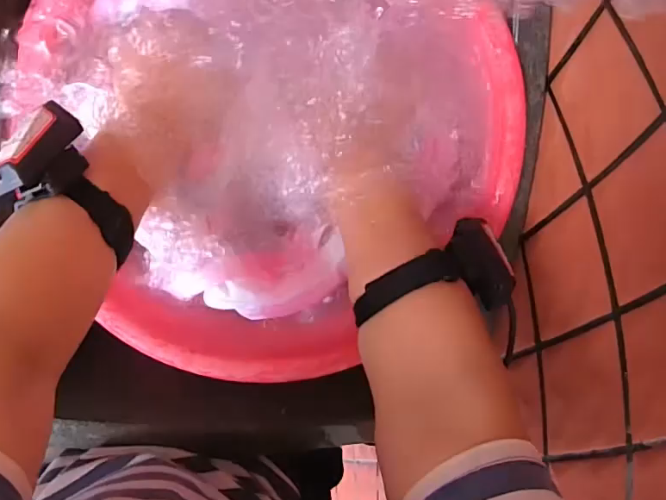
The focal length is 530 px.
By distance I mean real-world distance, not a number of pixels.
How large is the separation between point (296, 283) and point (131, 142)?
0.18 meters

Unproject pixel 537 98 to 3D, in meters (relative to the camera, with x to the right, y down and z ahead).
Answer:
(0.189, -0.121, 0.437)

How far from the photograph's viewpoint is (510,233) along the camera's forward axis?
489 millimetres

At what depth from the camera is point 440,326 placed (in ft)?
1.07

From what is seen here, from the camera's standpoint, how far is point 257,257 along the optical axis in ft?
1.47

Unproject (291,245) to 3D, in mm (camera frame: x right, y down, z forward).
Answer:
(-35, -4, 455)

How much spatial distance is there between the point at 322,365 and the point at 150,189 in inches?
9.46

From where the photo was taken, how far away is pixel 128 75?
0.36 meters

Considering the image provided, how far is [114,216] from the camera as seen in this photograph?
0.31m

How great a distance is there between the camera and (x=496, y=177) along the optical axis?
1.485 ft

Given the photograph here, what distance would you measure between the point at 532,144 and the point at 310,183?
0.21 meters

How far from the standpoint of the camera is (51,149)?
273 millimetres

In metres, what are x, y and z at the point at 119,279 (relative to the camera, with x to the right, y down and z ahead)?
(-0.198, 0.031, 0.471)

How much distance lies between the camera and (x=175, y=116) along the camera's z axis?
377 millimetres

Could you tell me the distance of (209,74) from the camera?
37.2 cm
